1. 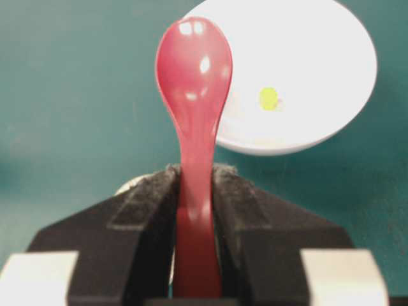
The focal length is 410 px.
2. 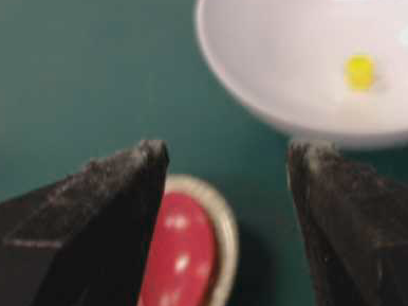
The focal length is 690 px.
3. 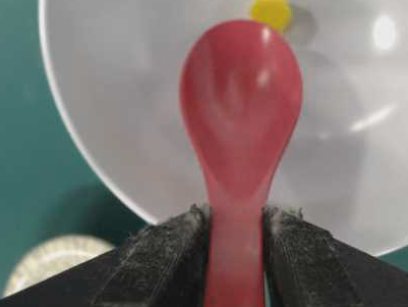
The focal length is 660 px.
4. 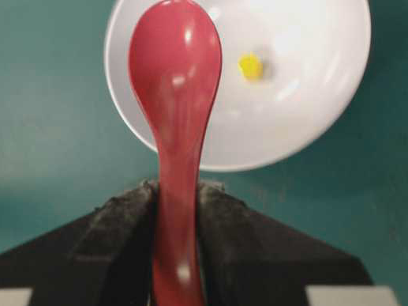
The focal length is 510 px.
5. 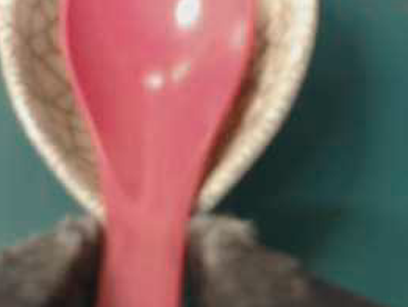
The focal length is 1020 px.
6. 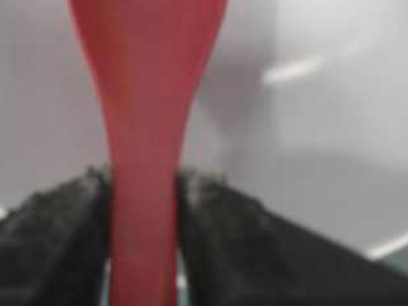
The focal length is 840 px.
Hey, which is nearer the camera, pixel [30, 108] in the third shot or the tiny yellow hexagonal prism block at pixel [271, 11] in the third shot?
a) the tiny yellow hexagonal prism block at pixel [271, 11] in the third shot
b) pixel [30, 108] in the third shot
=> a
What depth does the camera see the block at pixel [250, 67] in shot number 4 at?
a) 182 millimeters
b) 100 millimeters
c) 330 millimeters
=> c
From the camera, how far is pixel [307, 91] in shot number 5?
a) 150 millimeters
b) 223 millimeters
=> b
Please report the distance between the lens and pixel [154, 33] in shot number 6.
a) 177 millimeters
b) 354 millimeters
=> a
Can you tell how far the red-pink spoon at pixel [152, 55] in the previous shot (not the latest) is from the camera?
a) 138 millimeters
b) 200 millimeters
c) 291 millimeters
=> b
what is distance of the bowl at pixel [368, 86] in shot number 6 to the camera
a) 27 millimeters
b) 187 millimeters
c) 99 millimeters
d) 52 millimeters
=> b
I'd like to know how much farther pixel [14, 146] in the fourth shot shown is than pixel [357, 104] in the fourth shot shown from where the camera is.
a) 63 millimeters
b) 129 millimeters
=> a
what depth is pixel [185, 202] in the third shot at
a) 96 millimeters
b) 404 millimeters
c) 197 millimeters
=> c
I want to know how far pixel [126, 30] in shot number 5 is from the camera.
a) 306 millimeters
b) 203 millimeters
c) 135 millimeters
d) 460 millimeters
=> b
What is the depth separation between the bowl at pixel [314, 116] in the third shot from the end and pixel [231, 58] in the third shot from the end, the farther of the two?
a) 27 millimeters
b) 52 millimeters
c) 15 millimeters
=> b
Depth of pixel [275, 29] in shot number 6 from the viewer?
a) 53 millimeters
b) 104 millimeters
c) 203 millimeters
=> c
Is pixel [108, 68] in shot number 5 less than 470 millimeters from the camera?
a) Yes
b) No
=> a
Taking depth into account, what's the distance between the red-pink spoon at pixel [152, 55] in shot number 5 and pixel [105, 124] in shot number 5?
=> 19 millimeters
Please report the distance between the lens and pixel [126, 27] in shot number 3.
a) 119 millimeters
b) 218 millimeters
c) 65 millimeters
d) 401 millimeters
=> b
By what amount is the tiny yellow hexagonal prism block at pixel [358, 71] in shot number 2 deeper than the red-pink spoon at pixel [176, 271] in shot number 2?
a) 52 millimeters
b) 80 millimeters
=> a
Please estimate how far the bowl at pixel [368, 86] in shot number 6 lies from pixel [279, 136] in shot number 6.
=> 22 millimeters
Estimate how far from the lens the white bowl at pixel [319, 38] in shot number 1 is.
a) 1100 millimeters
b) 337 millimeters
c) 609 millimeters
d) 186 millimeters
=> b
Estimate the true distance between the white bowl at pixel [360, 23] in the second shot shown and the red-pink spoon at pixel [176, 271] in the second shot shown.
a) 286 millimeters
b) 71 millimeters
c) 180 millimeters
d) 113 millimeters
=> c
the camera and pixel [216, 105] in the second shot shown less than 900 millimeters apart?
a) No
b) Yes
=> b
